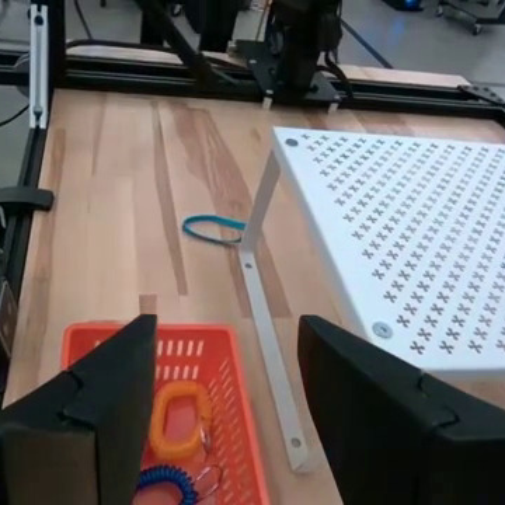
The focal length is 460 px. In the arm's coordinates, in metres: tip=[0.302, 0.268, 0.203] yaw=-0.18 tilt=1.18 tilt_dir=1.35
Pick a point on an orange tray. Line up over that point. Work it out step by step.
Orange tray: at (199, 358)
Spot straight below the gripper: below the image
Error right in the image ~ 0.018 m
Error up in the image ~ 0.116 m
Image right, in the arm's axes = (cos(yaw), sin(yaw)) = (cos(-0.18), sin(-0.18)) = (0.984, -0.179)
Image up, in the arm's axes = (-sin(yaw), cos(yaw)) = (0.179, 0.984)
Move = error right * image right + error up * image up = 0.018 * (0.984, -0.179) + 0.116 * (0.179, 0.984) = (0.038, 0.111) m
Goal = tip + move = (0.302, 0.268) + (0.038, 0.111) = (0.340, 0.379) m
Distance to move = sqrt(0.038**2 + 0.111**2) = 0.117 m
Already lined up (within 0.02 m)? 0.117 >= 0.02, so no
